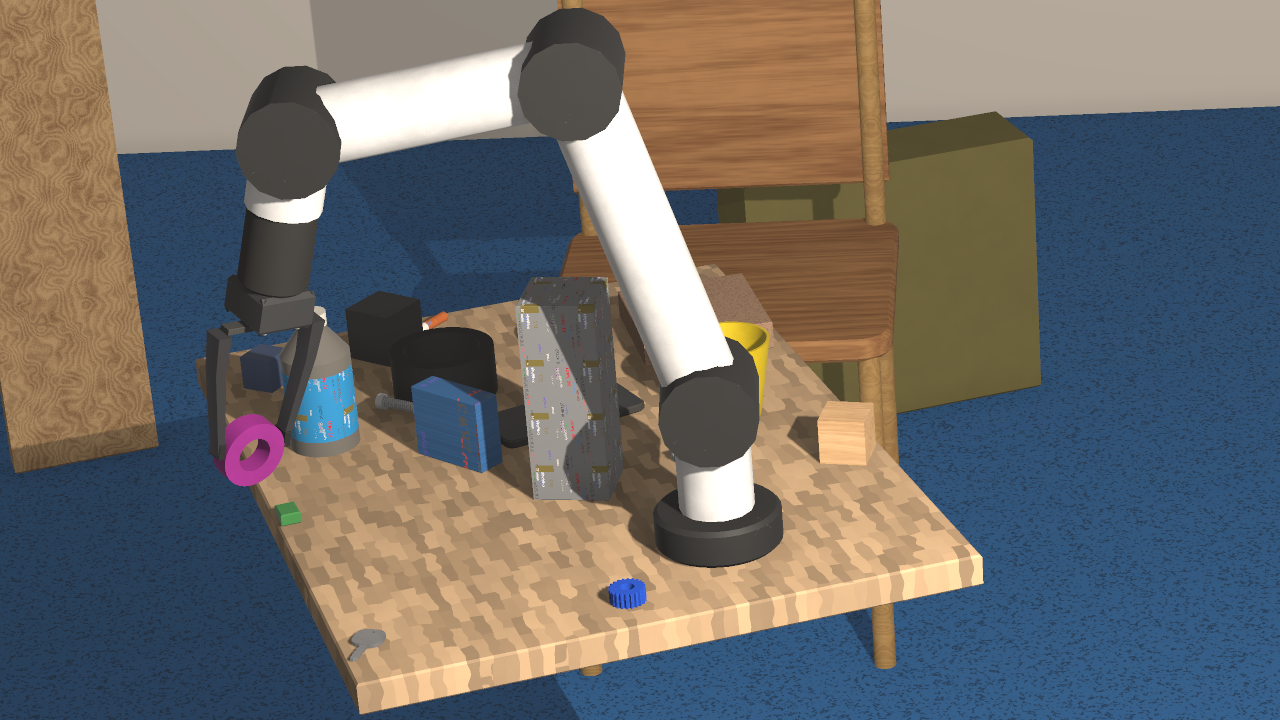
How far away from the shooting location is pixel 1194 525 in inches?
192.48

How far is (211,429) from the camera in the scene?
123.61 inches

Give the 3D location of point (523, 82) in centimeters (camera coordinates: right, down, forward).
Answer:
(-9.7, -23.1, 298.2)

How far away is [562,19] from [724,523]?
47.0 cm

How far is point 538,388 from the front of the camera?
3.259 m

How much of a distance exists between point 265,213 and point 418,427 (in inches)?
16.73

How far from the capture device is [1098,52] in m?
6.373

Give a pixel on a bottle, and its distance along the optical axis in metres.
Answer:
[324,398], 3.407 metres

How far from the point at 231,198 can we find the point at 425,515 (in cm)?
313.6

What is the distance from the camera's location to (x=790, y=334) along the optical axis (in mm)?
4431

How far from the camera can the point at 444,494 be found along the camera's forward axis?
10.933ft

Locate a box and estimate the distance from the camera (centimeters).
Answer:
[457,424], 336.6 centimeters

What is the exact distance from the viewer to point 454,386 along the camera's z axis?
133.17 inches

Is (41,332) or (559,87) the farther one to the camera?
(41,332)

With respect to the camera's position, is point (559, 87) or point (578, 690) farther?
point (578, 690)

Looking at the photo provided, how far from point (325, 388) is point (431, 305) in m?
2.425

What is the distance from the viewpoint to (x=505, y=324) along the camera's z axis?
12.133ft

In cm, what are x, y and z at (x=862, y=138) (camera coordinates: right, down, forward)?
(29.2, -29.1, 470.5)

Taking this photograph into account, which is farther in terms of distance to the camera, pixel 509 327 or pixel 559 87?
pixel 509 327
